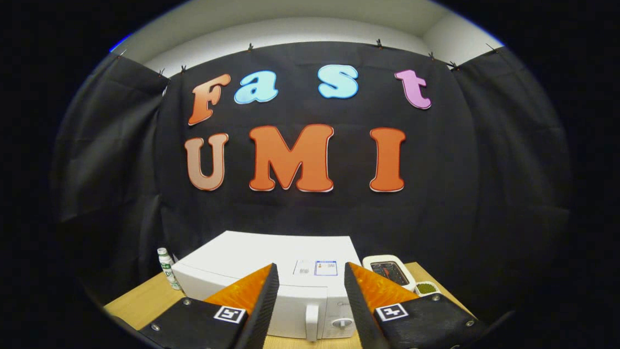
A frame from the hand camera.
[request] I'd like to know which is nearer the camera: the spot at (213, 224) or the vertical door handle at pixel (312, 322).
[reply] The vertical door handle at pixel (312, 322)
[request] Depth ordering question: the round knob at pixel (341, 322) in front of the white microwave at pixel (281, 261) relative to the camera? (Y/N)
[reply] Y
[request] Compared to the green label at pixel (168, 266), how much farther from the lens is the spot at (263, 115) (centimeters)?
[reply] 35.7cm
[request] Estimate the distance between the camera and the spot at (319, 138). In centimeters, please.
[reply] 71.2cm
